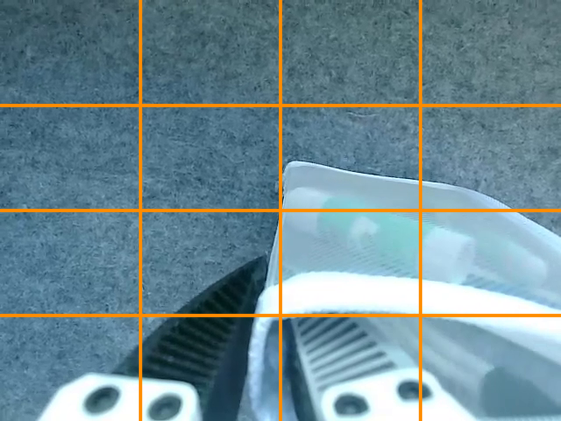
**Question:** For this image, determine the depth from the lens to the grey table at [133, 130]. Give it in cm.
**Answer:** 28.1 cm

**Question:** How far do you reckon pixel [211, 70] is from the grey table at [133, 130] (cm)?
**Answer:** 7.0 cm

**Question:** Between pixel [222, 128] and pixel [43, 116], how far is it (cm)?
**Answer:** 12.7 cm

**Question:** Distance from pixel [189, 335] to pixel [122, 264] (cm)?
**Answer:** 20.7 cm

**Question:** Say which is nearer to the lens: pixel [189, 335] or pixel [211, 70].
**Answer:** pixel [189, 335]

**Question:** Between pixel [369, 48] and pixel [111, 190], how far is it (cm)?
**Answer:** 20.7 cm

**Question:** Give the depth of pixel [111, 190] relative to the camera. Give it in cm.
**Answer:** 28.3 cm

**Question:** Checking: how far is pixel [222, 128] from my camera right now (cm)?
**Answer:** 28.0 cm

